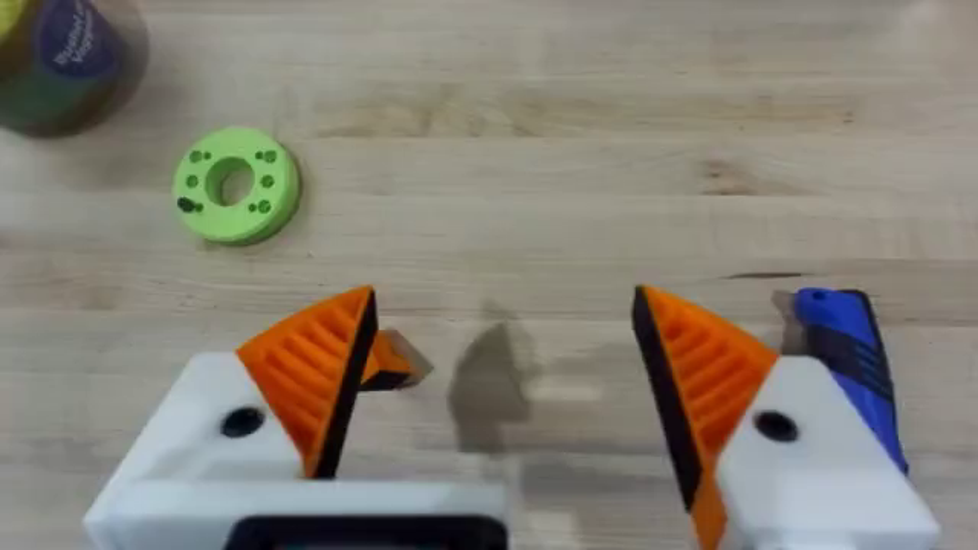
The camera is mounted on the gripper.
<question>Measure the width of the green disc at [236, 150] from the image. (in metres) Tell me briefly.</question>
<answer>Looks like 0.091 metres.</answer>
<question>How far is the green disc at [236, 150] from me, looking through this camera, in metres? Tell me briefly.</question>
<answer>0.412 metres from the camera.</answer>
